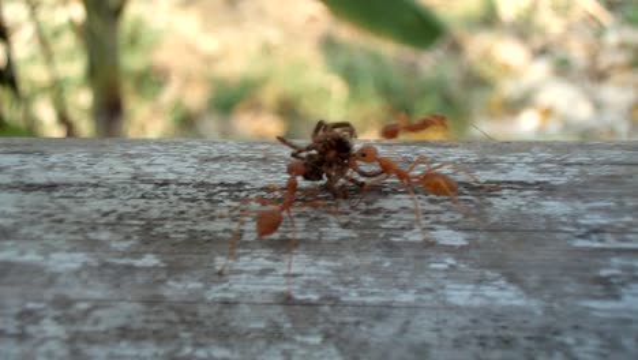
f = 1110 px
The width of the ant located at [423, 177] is 0.005 m.
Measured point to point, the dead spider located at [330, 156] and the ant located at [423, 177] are 0.010 m apart.
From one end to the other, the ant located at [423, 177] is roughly 0.010 m.
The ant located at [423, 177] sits 0.086 m from the camera.
